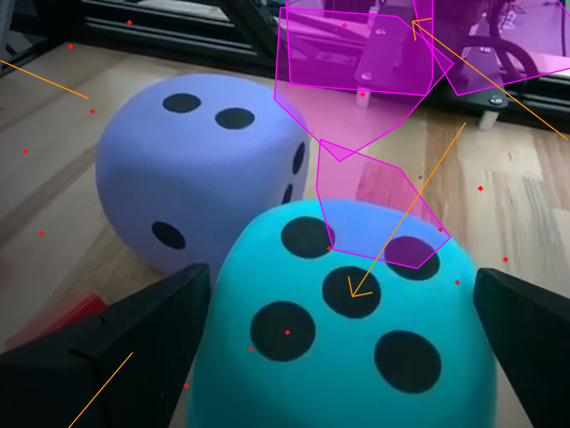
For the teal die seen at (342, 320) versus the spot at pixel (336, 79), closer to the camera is the teal die seen at (342, 320).
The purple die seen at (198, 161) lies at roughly 6.2 inches from the camera.
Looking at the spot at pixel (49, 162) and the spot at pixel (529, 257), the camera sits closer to the spot at pixel (529, 257).
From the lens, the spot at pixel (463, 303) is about 4.1 inches away.
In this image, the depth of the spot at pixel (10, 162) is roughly 10.6 inches.
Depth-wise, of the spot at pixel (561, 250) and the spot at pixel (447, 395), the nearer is the spot at pixel (447, 395).
